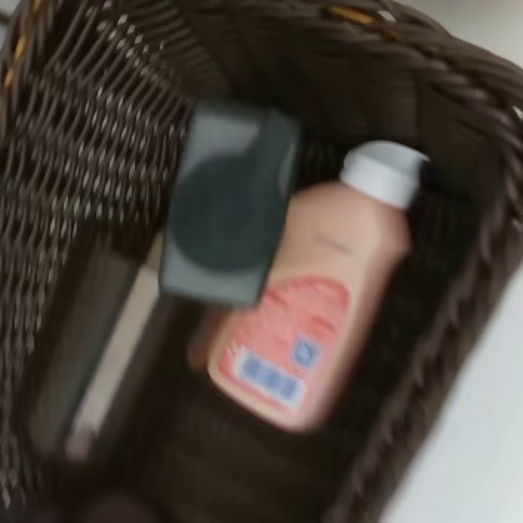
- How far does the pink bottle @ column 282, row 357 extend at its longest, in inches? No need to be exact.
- close to 4 in
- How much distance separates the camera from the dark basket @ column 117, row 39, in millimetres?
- The camera is 330 mm from the dark basket @ column 117, row 39.
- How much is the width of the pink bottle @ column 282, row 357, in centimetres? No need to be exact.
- Something like 4 cm.
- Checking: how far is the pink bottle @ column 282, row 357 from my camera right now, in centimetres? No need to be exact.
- Roughly 33 cm from the viewpoint.
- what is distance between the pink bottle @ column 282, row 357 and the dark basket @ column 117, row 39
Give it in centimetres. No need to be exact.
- Around 13 cm.
